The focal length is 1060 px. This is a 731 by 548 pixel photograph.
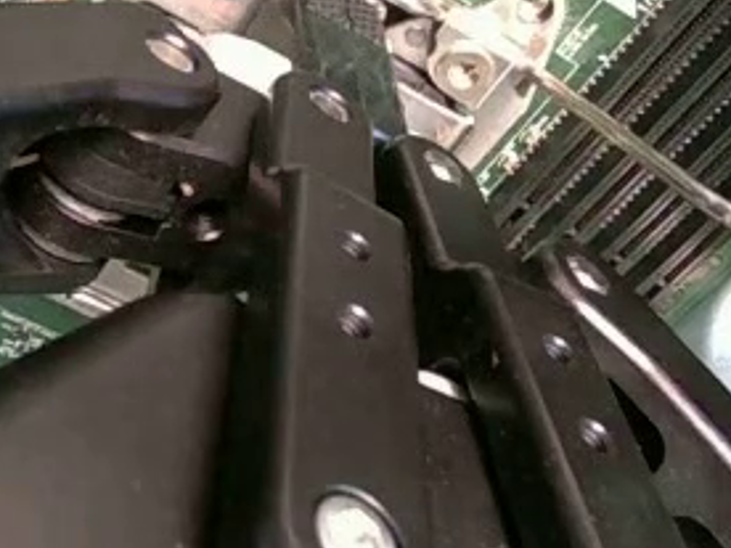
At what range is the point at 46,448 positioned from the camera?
0.227 ft

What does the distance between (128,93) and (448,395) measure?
0.044 m

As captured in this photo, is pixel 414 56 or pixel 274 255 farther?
pixel 414 56

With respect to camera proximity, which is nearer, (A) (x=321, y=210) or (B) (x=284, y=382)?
(B) (x=284, y=382)

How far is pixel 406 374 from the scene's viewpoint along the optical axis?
88mm

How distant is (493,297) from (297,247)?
2.3 centimetres

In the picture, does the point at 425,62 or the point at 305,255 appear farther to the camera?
the point at 425,62

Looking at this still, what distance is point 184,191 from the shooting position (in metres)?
0.118

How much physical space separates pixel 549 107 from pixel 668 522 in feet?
0.317

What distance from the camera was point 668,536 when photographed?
89 millimetres

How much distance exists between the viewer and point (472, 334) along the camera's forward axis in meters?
0.105

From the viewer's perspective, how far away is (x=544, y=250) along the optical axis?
134mm

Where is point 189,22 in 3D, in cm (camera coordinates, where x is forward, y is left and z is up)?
(15.4, 2.6, 3.8)

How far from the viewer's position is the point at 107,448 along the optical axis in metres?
0.072

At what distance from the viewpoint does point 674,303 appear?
0.201m

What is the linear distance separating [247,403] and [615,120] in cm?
10.4

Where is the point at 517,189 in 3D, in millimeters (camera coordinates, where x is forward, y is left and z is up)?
(183, -26, 15)
